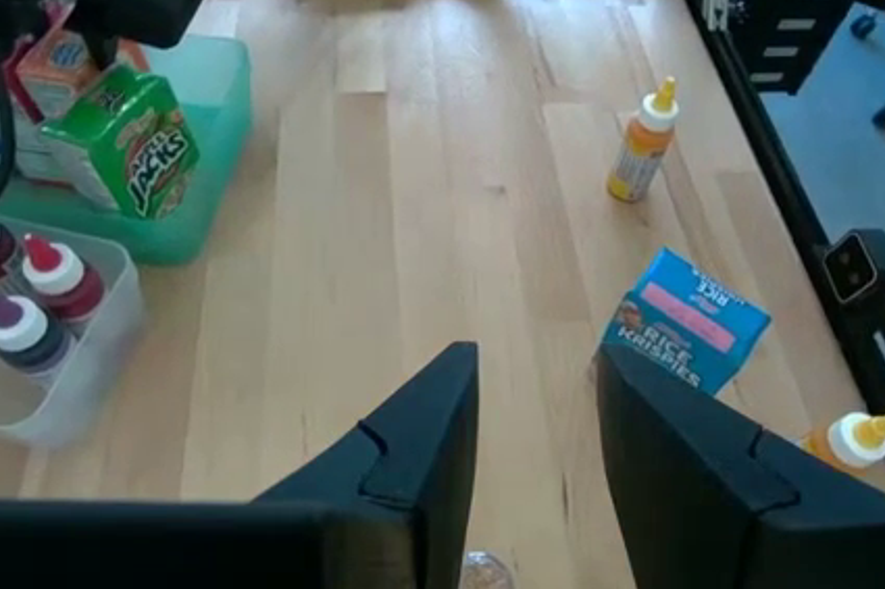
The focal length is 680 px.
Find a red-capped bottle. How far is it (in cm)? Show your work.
Pixel: (61, 275)
Opposite edges: (23, 241), (92, 311)
Apparent size = sqrt((92 - 23)^2 + (311 - 241)^2) = 98 px
True size: about 5.6 cm
Depth = focal length * true size / apparent size = 680 * 5.6 / 98 = 38.9 cm
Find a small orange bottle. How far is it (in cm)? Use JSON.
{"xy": [648, 134], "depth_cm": 50.6}
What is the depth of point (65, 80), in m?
0.410
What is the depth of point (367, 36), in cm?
65.7
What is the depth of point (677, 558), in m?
0.074
